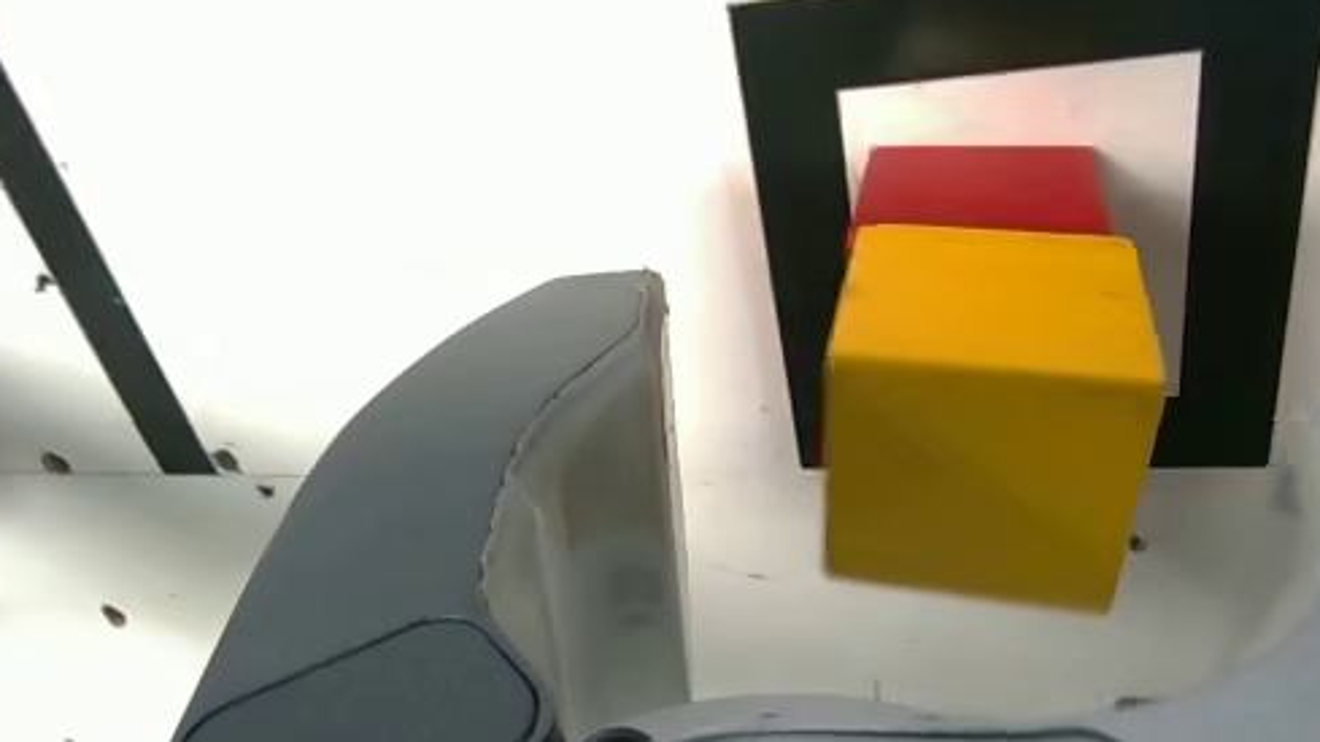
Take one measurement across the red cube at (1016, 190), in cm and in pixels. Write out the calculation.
Real size ≈ 4.0 cm
Endpoints: (859, 190), (1105, 190)
Size in the image = 1105 − 859 = 246 px
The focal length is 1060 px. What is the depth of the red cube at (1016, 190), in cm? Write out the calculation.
Distance from the camera = focal length × real size ÷ size in the image = 1060 × 4.0 ÷ 246 = 17.2 cm
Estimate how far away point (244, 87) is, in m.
0.228
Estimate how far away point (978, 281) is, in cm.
15.0
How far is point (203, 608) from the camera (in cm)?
34.1
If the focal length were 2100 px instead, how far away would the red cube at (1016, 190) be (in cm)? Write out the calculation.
Distance from the camera = focal length × real size ÷ size in the image = 2100 × 4.0 ÷ 246 = 34.1 cm
